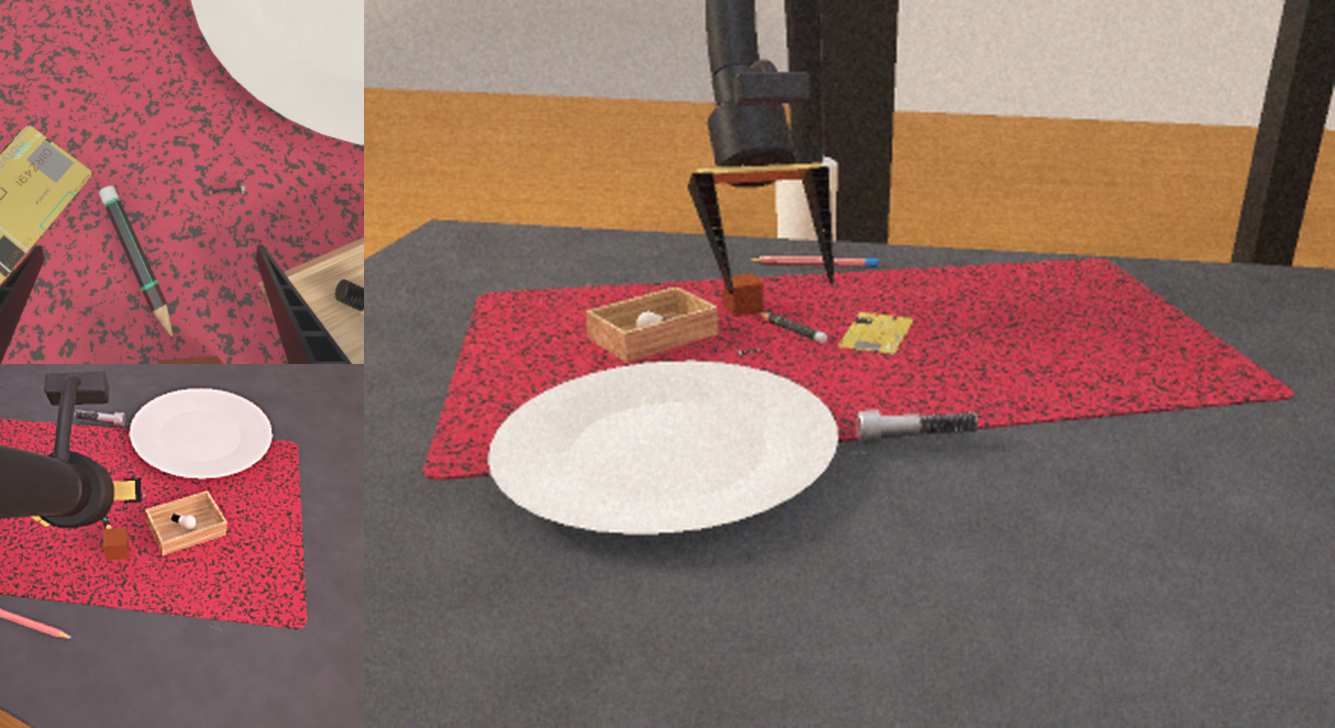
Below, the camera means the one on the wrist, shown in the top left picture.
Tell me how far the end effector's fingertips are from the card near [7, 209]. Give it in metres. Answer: 0.098 m
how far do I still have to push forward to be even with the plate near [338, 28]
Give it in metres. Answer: 0.136 m
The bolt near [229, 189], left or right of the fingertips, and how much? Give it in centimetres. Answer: right 4.5 cm
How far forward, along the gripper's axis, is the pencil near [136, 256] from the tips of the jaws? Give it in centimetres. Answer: 2.6 cm
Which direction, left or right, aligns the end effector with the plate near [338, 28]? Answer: right
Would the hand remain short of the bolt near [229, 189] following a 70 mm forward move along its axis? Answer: no
